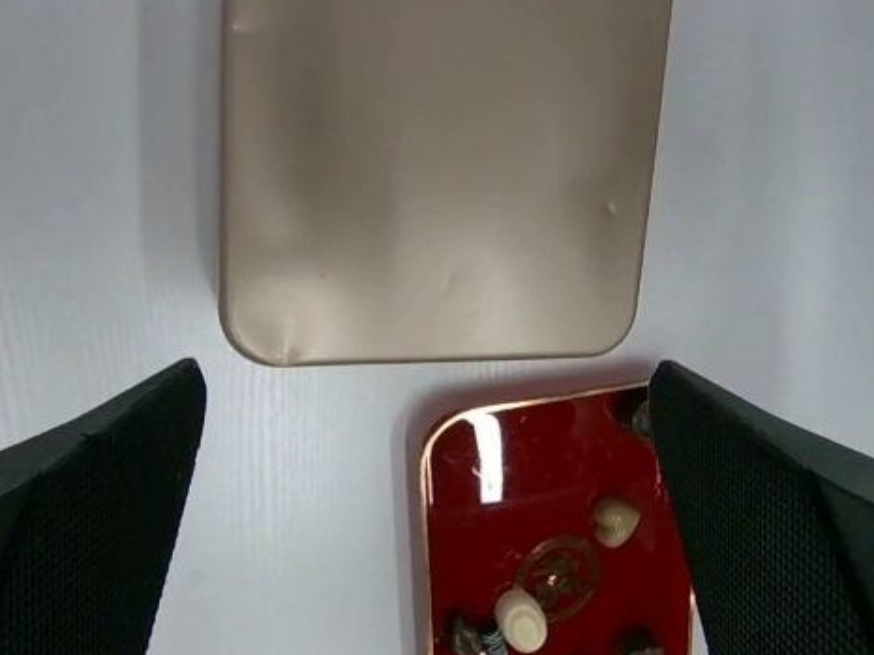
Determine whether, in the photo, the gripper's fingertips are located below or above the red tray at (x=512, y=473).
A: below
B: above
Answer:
B
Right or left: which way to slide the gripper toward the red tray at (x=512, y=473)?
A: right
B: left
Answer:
A
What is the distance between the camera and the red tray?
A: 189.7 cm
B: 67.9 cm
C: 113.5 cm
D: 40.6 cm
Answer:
D
